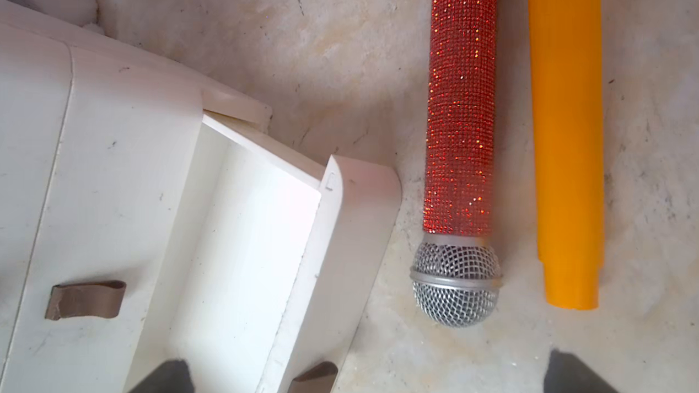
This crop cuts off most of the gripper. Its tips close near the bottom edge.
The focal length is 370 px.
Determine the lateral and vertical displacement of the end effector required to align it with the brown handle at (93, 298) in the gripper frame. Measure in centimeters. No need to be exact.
left by 16 centimeters, down by 7 centimeters

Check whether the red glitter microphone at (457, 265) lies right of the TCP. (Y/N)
Y

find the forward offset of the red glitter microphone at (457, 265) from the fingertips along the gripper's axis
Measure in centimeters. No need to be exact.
9 centimeters

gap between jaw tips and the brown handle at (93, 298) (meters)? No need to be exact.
0.20 meters

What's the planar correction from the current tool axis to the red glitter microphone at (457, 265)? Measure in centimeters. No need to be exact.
right by 5 centimeters, down by 4 centimeters

